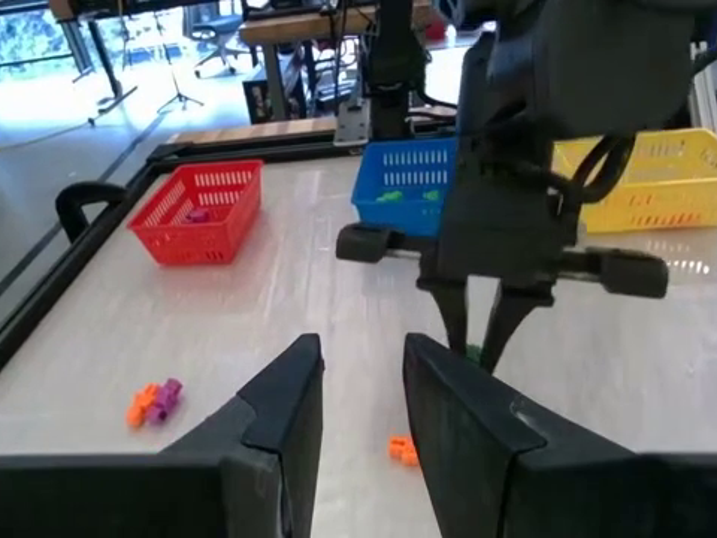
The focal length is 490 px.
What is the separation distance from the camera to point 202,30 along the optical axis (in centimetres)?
440.4

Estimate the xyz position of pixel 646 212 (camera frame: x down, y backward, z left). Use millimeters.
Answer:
(-53, -484, -272)

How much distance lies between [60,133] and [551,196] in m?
4.569

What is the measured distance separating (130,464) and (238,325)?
0.417 meters

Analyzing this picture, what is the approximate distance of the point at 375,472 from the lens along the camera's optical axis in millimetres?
306

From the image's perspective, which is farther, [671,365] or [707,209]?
[707,209]

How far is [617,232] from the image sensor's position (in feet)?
1.648

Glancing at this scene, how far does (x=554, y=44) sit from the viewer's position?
197mm

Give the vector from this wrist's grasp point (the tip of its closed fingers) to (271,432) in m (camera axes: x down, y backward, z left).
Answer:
(0.001, 0.046, 0.012)

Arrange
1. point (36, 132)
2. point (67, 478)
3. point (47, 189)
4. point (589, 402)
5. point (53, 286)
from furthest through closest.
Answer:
point (36, 132)
point (47, 189)
point (53, 286)
point (589, 402)
point (67, 478)

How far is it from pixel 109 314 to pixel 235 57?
4.584m

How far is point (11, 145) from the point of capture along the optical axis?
374.2 cm

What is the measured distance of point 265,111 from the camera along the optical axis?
264.1 centimetres

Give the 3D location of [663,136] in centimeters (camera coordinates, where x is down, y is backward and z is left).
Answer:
(-14.2, -54.9, -32.7)

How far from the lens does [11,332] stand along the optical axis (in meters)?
0.430

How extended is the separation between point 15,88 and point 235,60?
6.834ft

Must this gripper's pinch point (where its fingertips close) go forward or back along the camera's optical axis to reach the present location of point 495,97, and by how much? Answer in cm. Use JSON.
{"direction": "forward", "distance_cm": 14.8}

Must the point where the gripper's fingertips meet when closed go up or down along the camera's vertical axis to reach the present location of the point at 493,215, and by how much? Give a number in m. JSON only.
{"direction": "up", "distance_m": 0.048}

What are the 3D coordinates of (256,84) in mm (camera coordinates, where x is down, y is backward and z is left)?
(-1003, -2597, 560)

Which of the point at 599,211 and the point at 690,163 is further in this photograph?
the point at 690,163

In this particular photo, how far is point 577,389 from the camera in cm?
35.1

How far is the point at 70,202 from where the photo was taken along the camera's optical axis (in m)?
0.632

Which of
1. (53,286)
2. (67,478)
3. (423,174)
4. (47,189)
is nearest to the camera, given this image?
(67,478)

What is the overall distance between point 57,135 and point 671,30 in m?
4.627

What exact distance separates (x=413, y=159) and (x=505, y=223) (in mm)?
356

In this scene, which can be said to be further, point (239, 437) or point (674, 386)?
point (674, 386)

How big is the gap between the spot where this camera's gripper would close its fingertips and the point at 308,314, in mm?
338
